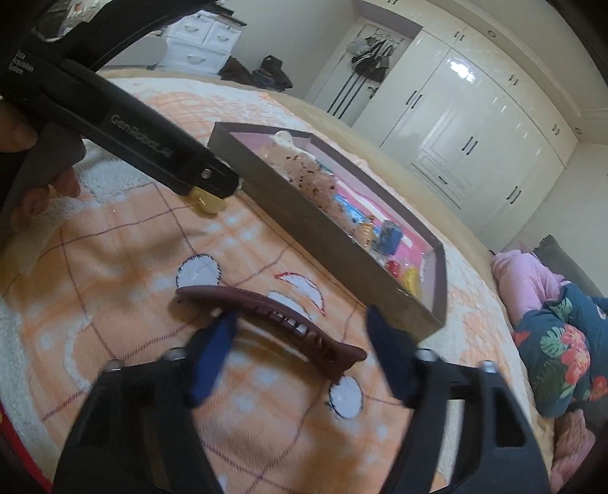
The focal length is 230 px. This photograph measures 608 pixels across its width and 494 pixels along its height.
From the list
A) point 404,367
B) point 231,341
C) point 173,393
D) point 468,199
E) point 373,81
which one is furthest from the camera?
point 373,81

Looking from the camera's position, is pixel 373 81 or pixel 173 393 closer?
pixel 173 393

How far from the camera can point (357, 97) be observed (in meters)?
2.628

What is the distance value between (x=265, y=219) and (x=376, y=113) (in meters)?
2.674

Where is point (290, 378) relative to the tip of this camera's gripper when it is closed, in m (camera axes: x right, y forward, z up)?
(-0.007, -0.020, -0.031)

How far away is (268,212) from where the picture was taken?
0.212m

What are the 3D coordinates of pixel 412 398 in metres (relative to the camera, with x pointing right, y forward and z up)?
(0.036, 0.059, -0.049)

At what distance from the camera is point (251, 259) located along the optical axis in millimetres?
160

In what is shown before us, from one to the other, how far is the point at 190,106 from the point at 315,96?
10.808 feet

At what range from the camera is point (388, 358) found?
0.083m

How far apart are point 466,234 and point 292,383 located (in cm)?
139.5

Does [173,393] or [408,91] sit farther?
[408,91]

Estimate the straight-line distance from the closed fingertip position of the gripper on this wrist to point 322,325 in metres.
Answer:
0.030

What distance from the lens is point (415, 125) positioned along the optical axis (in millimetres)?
2093

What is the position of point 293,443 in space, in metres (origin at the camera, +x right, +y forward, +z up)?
(-0.004, 0.079, -0.088)

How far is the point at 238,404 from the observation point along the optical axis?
0.083 metres

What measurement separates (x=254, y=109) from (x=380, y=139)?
91.09 inches

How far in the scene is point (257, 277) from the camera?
151mm

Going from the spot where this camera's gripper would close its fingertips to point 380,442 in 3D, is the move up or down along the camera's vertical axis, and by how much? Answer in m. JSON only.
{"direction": "down", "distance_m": 0.078}

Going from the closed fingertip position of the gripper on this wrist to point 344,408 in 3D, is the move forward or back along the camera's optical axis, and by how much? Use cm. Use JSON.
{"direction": "back", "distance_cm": 1.9}

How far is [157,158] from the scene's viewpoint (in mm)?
81

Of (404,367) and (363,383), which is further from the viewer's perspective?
(363,383)

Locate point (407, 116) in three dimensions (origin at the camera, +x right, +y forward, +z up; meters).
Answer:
(1.173, 2.088, 1.475)

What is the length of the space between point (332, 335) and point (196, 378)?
4.10 inches

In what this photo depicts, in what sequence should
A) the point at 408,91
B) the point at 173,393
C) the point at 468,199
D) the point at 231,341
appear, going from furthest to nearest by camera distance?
the point at 468,199 → the point at 408,91 → the point at 231,341 → the point at 173,393

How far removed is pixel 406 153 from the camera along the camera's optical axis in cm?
227.2
